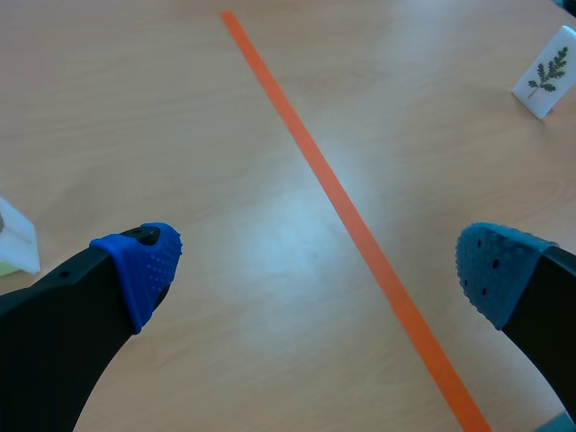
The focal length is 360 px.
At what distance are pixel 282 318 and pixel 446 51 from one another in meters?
0.422

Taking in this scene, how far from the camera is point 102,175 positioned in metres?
0.326

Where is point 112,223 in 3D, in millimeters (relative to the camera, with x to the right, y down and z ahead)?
(-154, 1, 303)

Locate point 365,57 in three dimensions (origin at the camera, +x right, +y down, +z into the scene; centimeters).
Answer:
(9.5, -21.1, 44.9)

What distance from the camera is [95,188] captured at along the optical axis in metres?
0.318

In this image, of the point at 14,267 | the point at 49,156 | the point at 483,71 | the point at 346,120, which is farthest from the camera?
the point at 483,71

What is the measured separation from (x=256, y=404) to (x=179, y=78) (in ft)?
1.119

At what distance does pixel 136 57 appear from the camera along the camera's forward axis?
0.406m

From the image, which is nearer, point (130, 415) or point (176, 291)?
point (130, 415)

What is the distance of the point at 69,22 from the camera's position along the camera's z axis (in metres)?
0.424

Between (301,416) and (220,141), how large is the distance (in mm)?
257

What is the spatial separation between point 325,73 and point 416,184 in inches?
7.01

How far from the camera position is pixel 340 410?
25.1cm

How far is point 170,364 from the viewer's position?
0.837ft

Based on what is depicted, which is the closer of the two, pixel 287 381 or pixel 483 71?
pixel 287 381

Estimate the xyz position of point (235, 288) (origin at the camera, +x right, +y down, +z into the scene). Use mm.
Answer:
(-45, 54, 287)

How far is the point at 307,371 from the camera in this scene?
0.860 feet

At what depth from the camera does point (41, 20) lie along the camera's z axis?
421 millimetres

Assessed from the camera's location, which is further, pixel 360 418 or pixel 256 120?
pixel 256 120

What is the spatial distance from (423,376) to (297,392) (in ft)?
0.320

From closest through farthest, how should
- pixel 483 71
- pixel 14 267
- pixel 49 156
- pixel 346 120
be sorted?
1. pixel 14 267
2. pixel 49 156
3. pixel 346 120
4. pixel 483 71

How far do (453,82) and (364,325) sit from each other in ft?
1.108

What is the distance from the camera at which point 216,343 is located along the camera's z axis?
26.5cm
